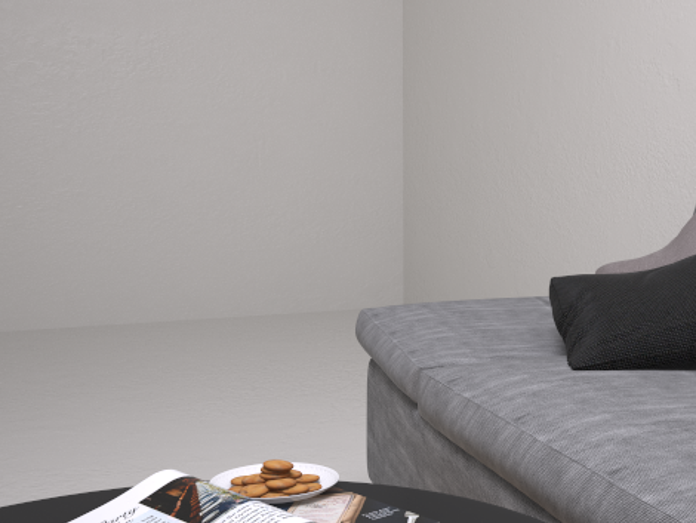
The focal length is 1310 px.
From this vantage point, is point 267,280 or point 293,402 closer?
point 293,402

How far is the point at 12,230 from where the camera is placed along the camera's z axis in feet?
19.6

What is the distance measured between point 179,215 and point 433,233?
1.15 m

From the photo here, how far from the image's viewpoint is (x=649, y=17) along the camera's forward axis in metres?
3.97

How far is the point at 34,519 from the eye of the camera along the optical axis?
1725 millimetres

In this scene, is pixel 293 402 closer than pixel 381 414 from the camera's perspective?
No

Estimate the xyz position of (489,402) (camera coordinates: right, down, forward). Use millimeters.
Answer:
(251, 250, 2346)

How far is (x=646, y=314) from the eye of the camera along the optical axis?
2.48m

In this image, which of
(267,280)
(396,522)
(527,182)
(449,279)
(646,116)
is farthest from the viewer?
(267,280)

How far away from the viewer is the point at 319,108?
20.6 feet

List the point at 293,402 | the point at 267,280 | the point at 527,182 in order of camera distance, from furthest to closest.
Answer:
the point at 267,280
the point at 527,182
the point at 293,402

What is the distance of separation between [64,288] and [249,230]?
0.84m

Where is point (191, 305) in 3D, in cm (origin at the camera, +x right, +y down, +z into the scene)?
(-70, 20, 622)

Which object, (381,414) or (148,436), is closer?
(381,414)

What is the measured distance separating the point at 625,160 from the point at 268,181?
7.98 ft

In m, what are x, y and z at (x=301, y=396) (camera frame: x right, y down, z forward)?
(-0.15, 0.45, 4.53)

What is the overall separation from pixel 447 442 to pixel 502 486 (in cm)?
27

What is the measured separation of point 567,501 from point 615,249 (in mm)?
2433

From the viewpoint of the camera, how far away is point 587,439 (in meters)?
2.03

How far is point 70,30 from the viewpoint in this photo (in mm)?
5947

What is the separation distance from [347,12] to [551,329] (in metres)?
3.69

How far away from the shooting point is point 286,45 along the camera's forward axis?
6.21 metres

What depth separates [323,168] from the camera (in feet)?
20.7
